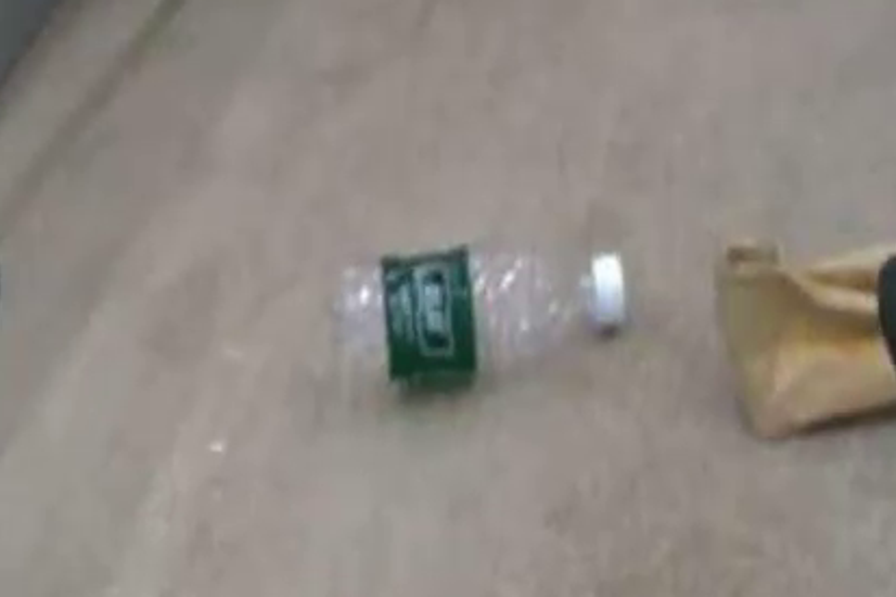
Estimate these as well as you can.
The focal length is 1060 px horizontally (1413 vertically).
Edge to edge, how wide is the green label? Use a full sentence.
The span of the green label from edge to edge is 5.2 centimetres.
